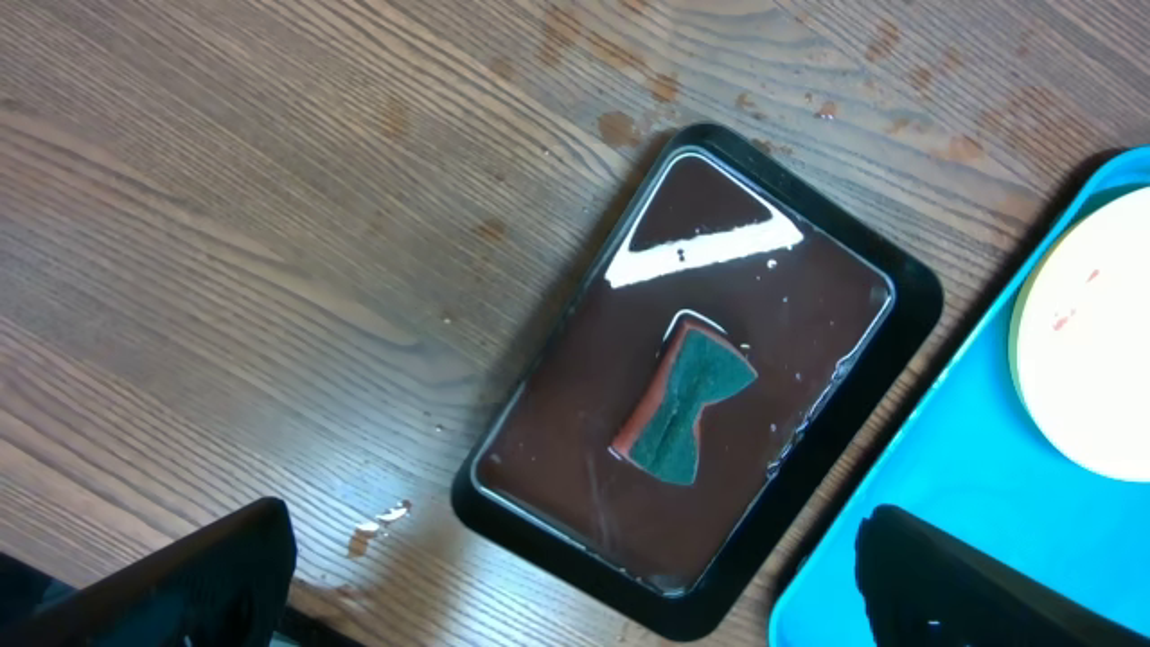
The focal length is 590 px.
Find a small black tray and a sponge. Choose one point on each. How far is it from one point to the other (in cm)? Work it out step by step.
Small black tray: pixel (685, 617), depth ≈ 38.1 cm
Sponge: pixel (705, 371), depth ≈ 36.6 cm
Difference in the image plane ≈ 16.3 cm
Depth difference = 38.1 − 36.6 = 1.5 cm
Distance = √(difference in the image plane² + depth difference²) = √(16.3² + 1.5²) = 16.4 cm
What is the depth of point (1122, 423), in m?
0.380
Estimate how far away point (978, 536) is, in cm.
39.3
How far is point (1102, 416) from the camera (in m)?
0.380
